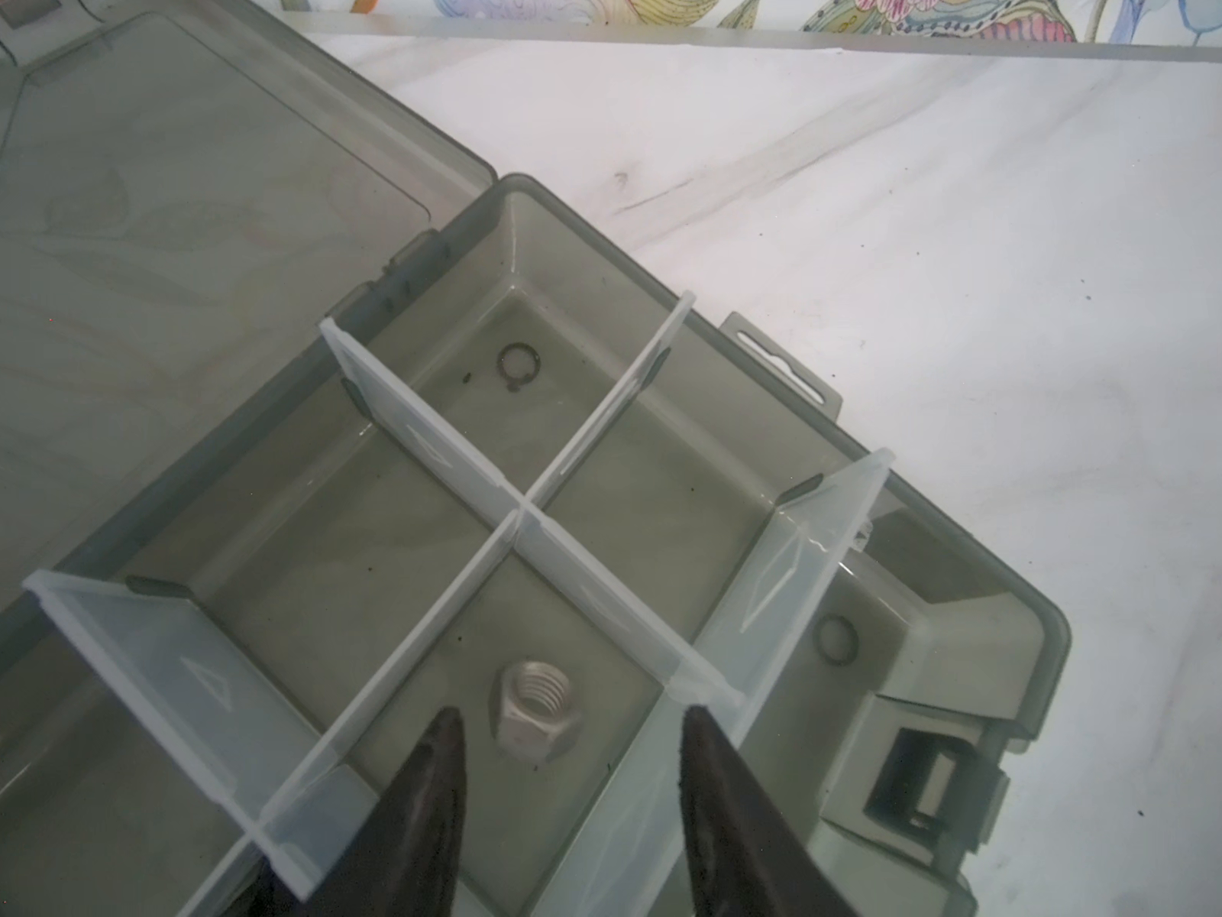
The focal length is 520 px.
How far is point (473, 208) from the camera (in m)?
0.151
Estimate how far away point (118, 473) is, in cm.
15.6
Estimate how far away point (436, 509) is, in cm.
16.6
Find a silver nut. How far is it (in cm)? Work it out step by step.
Location: (532, 704)
Endpoints: (492, 726), (573, 697)
Size in the image = √((573 − 492)² + (726 − 697)²) = 86 px
Actual size ≈ 2.5 cm
Distance = focal length × actual size / size in the image = 520 × 2.5 / 86 = 15.1 cm
